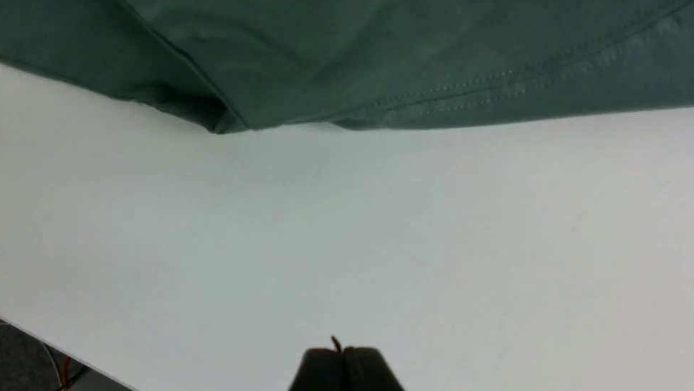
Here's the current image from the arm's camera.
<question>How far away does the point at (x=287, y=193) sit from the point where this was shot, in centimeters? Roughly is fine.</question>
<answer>about 26 cm</answer>
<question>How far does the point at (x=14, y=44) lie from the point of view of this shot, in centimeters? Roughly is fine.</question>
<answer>about 29 cm</answer>
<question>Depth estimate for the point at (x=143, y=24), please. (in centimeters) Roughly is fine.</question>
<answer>about 27 cm</answer>
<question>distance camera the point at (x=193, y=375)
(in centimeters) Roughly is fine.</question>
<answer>about 27 cm</answer>
